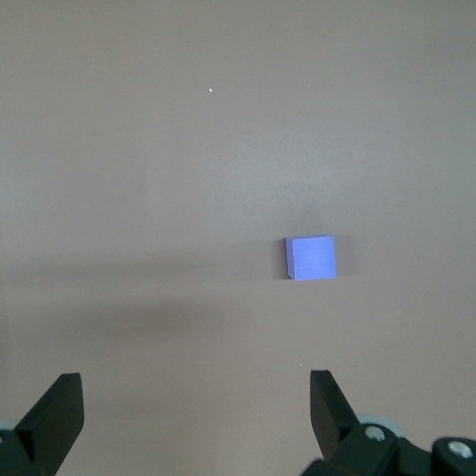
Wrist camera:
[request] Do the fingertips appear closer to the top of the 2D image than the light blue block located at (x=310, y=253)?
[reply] No.
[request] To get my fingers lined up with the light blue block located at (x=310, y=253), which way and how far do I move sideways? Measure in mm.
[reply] That's 139 millimeters to the right.
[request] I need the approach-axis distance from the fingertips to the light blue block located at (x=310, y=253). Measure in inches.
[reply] About 15.2 inches along the axis.
